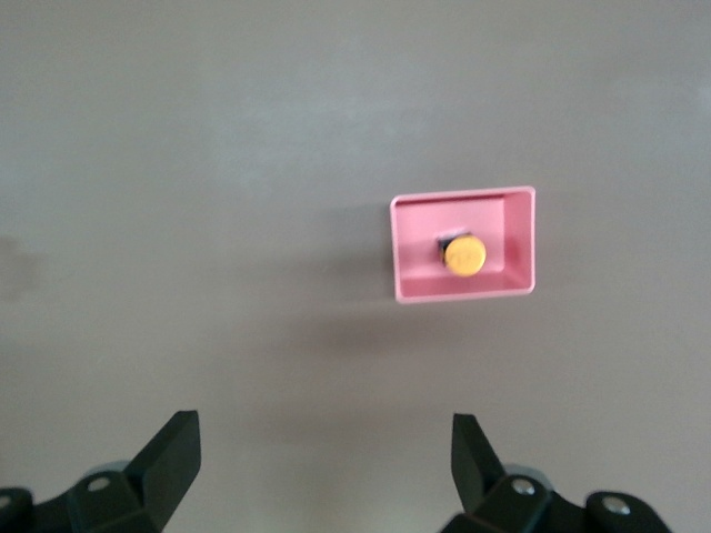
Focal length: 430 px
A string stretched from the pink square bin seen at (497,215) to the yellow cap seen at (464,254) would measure 0.103 metres.
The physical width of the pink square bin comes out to 0.153 metres.
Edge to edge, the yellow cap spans 0.039 metres.
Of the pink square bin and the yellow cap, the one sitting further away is the pink square bin.
